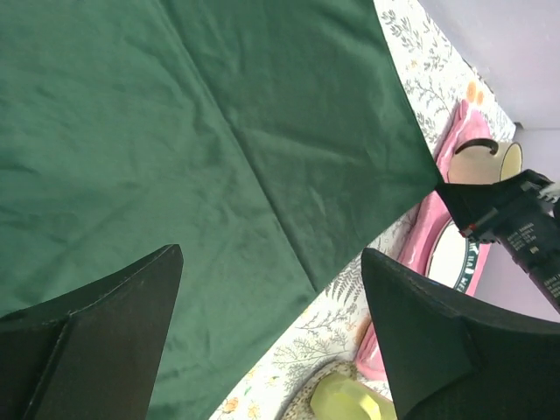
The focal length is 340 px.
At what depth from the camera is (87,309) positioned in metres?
0.081

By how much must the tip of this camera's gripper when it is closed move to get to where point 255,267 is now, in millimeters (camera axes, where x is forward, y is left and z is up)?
(215, 18, -39)

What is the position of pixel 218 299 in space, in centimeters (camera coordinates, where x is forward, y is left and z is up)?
(34.3, 5.5, -8.6)

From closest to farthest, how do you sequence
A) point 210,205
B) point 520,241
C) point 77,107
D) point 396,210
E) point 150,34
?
point 77,107, point 150,34, point 210,205, point 520,241, point 396,210

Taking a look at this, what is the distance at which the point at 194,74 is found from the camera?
285 millimetres

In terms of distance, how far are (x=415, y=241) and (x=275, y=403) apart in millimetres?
305

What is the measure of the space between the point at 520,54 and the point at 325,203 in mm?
423

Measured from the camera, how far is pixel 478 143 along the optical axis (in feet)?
1.728

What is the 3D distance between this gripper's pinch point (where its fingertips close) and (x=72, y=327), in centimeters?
8.8

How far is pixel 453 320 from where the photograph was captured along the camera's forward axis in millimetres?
74

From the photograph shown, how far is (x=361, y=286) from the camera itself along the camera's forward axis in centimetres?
49.5

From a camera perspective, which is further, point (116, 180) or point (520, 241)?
point (520, 241)

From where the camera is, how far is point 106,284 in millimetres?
99

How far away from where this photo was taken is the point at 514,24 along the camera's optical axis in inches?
18.81

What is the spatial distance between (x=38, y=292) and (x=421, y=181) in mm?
488

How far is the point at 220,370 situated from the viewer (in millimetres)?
361

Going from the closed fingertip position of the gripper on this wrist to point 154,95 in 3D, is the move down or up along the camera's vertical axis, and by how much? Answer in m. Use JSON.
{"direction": "up", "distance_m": 0.110}

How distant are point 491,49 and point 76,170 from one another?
616 millimetres

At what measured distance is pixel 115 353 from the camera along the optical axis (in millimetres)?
91

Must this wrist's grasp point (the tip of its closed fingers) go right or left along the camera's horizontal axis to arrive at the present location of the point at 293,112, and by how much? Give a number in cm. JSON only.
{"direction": "right", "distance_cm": 2.3}

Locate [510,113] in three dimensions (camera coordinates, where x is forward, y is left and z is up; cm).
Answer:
(72.7, -50.9, 21.4)

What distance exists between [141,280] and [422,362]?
0.279 ft

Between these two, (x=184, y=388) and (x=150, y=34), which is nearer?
(x=150, y=34)

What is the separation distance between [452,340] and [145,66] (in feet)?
0.887

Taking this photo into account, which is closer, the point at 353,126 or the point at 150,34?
the point at 150,34

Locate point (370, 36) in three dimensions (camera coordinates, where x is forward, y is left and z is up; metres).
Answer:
(0.408, -0.117, 0.212)

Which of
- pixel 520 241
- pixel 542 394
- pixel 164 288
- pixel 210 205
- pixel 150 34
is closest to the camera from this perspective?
pixel 542 394
